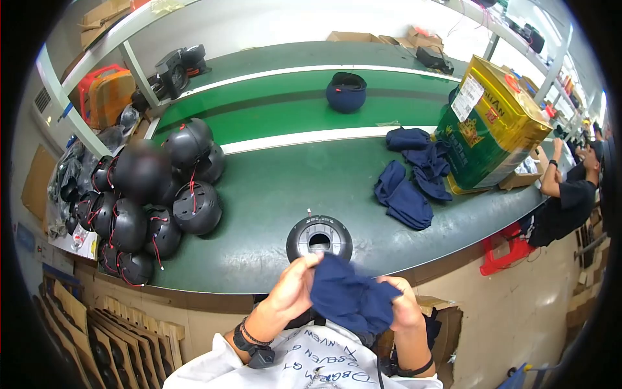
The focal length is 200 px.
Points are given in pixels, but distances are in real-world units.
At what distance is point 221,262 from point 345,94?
0.589m

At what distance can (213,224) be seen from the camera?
0.428 metres

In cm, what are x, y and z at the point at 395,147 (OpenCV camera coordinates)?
(23.7, -11.5, 53.8)

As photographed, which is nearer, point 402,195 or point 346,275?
point 346,275

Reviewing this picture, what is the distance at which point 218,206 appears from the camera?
16.80 inches

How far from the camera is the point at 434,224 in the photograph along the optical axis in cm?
45.7

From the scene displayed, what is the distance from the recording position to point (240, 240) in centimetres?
44.4

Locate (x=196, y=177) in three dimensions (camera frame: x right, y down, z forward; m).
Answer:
(-0.293, -0.025, 0.437)

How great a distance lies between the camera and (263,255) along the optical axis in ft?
1.413

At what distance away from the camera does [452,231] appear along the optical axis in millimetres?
446

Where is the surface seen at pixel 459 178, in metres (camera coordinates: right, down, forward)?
(0.428, -0.024, 0.470)

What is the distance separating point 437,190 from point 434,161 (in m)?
0.085

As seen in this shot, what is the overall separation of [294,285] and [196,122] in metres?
0.401

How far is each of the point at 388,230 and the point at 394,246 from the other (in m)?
0.043

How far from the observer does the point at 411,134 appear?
0.518 metres

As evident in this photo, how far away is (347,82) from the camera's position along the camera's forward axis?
2.000ft

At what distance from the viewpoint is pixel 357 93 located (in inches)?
22.88

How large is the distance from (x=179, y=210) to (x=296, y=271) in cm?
32.9

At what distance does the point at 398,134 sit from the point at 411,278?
916 millimetres

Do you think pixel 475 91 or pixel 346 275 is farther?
pixel 475 91
